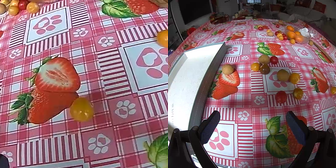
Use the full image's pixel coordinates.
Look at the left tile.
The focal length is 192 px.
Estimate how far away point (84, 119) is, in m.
0.17
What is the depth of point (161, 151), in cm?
14.8
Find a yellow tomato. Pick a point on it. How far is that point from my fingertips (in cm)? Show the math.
Where the fingertips would meet: pixel (89, 154), depth ≈ 12.9 cm
Yellow tomato: pixel (81, 109), depth ≈ 16.9 cm
Ahead = object depth - fingertip depth = 16.9 - 12.9 = 4.0 cm
Right of the fingertips ≈ -0.7 cm
Down from the fingertips ≈ -2.9 cm
Distance = √(ahead² + right² + down²) = √(4.0² + (-0.7)² + (-2.9)²) = 5.0 cm
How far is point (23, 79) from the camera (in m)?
0.23
